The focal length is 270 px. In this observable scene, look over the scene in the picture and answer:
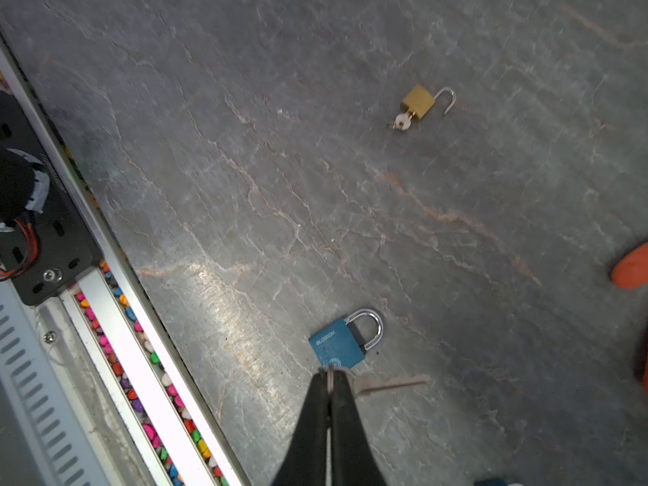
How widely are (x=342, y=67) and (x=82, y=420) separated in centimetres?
38.8

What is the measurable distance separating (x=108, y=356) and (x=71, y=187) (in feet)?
0.507

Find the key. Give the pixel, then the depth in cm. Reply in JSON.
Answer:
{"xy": [392, 382], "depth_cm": 24.1}

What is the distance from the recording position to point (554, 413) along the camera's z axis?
23.7 centimetres

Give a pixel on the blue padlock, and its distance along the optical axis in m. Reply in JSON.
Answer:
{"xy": [339, 342], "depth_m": 0.232}

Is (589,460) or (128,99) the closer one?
(589,460)

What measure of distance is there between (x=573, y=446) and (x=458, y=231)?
193 millimetres

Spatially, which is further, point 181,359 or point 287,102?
point 287,102

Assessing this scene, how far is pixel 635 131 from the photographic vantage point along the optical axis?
0.877 ft

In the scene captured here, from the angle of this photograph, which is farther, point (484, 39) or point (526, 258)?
point (484, 39)

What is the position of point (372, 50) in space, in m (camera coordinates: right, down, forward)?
(0.052, -0.191, 0.281)

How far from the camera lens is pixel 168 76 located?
0.917 feet

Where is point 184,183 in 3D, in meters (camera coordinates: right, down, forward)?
(-0.136, -0.055, 0.265)

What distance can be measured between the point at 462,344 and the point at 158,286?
0.280 meters

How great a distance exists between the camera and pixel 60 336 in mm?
247

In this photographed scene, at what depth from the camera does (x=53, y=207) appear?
0.830ft

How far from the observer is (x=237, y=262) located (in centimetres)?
25.5

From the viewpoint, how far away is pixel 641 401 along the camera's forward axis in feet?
0.777

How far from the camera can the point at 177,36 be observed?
0.285 metres
